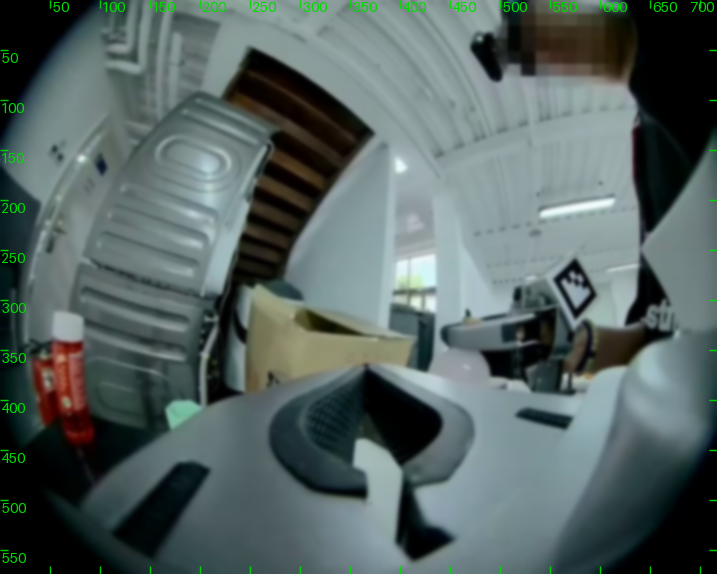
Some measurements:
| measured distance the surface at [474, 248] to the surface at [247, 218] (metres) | 4.10 |
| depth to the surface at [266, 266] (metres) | 2.16 |
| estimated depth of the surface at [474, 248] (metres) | 3.24 |
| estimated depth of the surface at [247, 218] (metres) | 1.62 |
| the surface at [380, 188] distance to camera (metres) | 1.22 |
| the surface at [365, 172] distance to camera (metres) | 1.45 |
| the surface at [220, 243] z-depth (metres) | 0.50 |
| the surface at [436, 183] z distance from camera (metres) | 1.63 |
